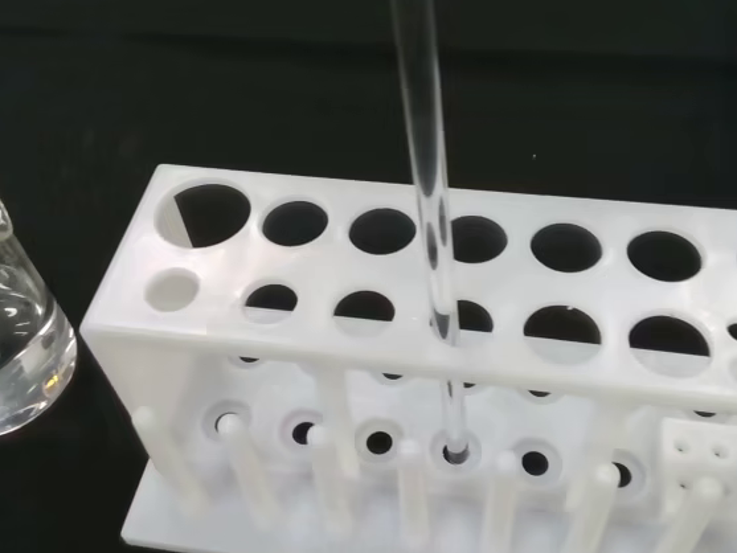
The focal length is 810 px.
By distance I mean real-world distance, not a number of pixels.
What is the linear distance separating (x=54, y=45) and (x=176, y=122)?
0.110 metres

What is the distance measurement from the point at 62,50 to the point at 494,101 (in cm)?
25.2

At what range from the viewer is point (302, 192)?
10.52 inches

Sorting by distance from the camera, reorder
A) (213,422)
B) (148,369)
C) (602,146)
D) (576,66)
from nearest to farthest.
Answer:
(148,369), (213,422), (602,146), (576,66)

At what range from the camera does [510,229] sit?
9.87 inches

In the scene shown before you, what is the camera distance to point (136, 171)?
41.0 centimetres

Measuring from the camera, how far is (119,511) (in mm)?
296

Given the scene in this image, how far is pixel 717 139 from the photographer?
39.4 centimetres

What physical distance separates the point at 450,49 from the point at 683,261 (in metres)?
0.241

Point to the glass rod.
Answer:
[432, 240]

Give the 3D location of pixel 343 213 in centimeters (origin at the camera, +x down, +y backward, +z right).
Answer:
(-2.0, -26.0, -0.8)

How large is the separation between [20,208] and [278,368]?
0.554ft

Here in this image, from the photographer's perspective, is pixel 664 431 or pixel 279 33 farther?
pixel 279 33

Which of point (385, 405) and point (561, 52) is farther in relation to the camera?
point (561, 52)

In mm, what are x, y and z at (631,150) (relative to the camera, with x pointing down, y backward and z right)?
(-62, -394, 128)

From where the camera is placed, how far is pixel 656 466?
0.282m

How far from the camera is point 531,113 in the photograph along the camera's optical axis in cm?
41.6

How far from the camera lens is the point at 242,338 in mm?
231
